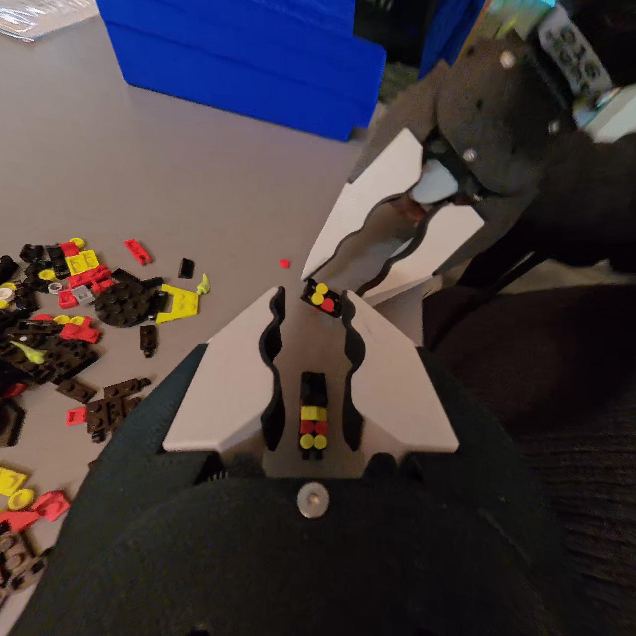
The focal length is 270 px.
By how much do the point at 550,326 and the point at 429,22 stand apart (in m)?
1.984

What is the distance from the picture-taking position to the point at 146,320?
0.177 meters

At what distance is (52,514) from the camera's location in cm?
11.9

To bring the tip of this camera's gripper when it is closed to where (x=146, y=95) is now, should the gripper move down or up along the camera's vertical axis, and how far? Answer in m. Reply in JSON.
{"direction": "up", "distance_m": 0.233}

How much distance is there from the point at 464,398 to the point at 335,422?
4.67 inches

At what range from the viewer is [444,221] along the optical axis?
0.512 feet

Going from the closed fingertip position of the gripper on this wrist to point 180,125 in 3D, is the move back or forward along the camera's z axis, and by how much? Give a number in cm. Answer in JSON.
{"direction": "forward", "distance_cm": 13.6}

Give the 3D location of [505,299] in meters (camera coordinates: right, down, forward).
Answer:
(0.161, -0.015, 0.229)

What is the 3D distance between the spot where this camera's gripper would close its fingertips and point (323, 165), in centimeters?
24.9

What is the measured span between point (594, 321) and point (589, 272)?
1.992m

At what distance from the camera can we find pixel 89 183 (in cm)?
21.8

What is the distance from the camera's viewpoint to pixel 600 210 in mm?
267

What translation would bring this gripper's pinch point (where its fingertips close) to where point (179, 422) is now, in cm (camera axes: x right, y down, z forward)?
(-3.5, 4.1, -8.4)

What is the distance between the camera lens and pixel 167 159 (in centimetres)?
25.7

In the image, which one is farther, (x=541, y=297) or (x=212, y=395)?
(x=541, y=297)

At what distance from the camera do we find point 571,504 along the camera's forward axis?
0.109 m

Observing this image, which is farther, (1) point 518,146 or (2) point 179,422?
(1) point 518,146

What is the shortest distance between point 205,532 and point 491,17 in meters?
4.583

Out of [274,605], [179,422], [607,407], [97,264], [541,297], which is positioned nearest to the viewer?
[274,605]

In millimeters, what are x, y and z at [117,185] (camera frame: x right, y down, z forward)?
(-169, -112, 225)

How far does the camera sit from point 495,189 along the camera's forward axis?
14.6 centimetres

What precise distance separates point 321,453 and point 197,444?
11.5 cm

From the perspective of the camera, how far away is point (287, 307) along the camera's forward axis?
214mm

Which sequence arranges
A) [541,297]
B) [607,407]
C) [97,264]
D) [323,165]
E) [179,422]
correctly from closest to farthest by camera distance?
[179,422], [607,407], [97,264], [541,297], [323,165]

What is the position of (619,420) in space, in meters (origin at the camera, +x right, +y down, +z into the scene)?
(0.132, 0.045, 0.117)

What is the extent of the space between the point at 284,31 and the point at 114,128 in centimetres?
19.0

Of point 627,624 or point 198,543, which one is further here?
point 627,624
